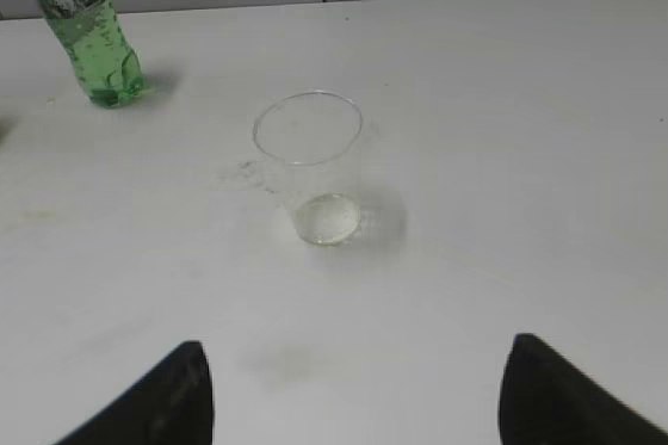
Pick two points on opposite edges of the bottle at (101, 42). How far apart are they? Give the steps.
Real size ≈ 5.2 cm
Edges: (69, 58), (122, 33)
Apparent size = sqrt((122 - 69)^2 + (58 - 33)^2) = 59 px
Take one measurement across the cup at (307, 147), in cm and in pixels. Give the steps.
Real size ≈ 10.5 cm
Edges: (305, 240), (309, 92)
Apparent size = sqrt((309 - 305)^2 + (240 - 92)^2) = 148 px
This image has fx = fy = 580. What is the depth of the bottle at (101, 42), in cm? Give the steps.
Distance from the camera = focal length * real size / apparent size = 580 * 5.2 / 59 = 51.1 cm
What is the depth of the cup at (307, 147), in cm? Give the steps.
Distance from the camera = focal length * real size / apparent size = 580 * 10.5 / 148 = 41.1 cm
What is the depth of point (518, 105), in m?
0.513
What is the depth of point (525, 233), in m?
0.430
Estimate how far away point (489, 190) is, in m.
0.457
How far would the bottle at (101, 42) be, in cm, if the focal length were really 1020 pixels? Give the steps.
Distance from the camera = focal length * real size / apparent size = 1020 * 5.2 / 59 = 89.9 cm
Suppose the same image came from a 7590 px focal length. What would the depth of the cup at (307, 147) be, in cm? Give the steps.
Distance from the camera = focal length * real size / apparent size = 7590 * 10.5 / 148 = 538.5 cm
